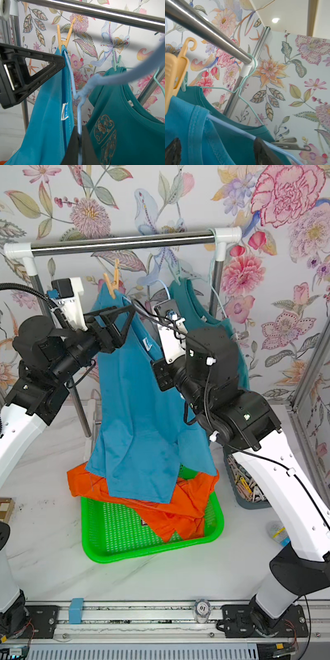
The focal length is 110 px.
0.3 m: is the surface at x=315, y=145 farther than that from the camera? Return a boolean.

true

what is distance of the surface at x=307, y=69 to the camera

approximately 0.679 m

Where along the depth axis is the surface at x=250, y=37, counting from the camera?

approximately 0.685 m

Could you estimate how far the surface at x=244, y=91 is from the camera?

approximately 0.795 m

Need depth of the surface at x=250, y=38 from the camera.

approximately 0.677 m

